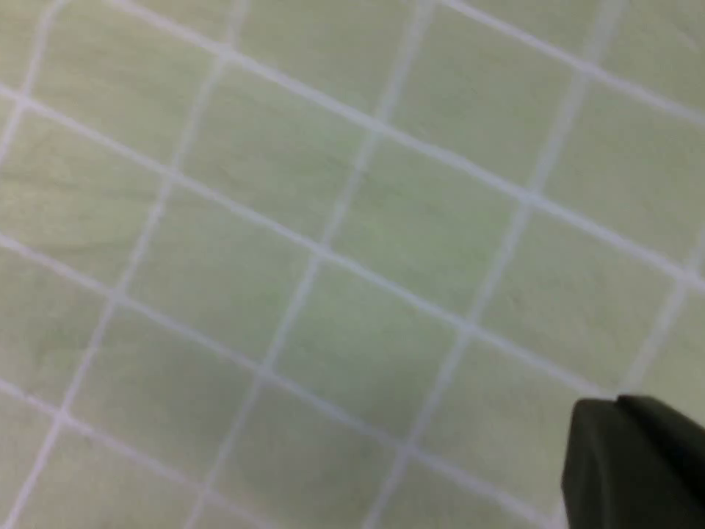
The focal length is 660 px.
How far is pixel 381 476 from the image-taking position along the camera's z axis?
0.192 meters

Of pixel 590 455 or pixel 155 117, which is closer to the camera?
pixel 590 455

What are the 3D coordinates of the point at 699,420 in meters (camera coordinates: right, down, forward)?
(0.097, 0.044, 0.185)

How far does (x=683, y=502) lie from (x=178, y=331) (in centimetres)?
14.3

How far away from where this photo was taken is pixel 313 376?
0.192m

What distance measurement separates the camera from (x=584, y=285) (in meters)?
0.185

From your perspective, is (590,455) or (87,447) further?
(87,447)

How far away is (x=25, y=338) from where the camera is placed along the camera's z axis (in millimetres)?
196

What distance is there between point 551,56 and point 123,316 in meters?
0.141

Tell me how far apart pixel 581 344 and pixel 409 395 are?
1.99 inches

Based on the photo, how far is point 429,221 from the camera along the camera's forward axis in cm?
18.7

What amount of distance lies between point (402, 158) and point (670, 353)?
0.303 ft

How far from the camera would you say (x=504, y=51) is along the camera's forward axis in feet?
0.604

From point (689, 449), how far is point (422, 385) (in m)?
0.097

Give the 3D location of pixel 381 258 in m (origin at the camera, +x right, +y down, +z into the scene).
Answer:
(0.008, -0.002, 0.189)

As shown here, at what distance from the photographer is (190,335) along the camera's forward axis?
19.3 cm

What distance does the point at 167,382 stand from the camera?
19.4 centimetres

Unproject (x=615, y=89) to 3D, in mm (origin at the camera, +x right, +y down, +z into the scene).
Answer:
(72, -48, 183)

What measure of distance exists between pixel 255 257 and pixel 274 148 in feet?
0.104

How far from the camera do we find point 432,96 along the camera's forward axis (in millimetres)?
186

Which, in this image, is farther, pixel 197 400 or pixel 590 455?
pixel 197 400
